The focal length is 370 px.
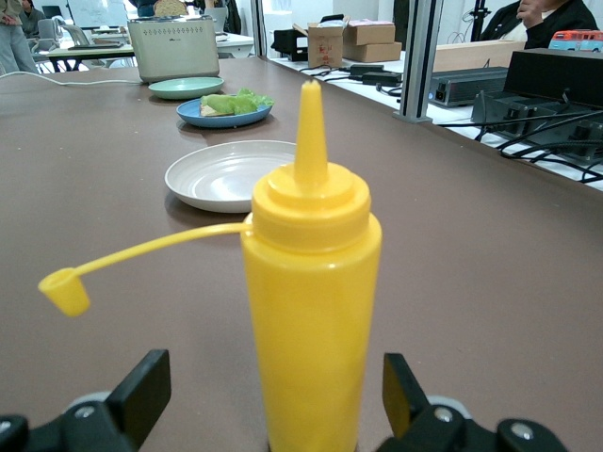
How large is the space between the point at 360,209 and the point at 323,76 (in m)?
1.21

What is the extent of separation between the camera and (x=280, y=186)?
109mm

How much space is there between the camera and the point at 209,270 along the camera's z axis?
12.80 inches

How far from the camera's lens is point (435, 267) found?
12.63 inches

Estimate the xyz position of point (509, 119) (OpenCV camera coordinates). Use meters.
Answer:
(0.352, -0.186, 0.620)

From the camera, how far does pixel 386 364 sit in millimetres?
138

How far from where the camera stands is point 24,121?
0.80m

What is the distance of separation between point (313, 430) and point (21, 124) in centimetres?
92.7

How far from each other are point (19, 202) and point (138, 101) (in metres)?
0.58

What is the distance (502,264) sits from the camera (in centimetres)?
32.2

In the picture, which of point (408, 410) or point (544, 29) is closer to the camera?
point (408, 410)

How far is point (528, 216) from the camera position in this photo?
1.288 ft

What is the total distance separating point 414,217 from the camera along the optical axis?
39.5cm

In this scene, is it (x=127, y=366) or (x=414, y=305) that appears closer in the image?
(x=127, y=366)

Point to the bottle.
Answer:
(311, 312)

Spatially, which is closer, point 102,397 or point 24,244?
point 102,397

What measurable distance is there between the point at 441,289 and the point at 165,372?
8.88 inches

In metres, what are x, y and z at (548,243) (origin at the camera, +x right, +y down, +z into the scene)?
(0.236, 0.015, 0.348)
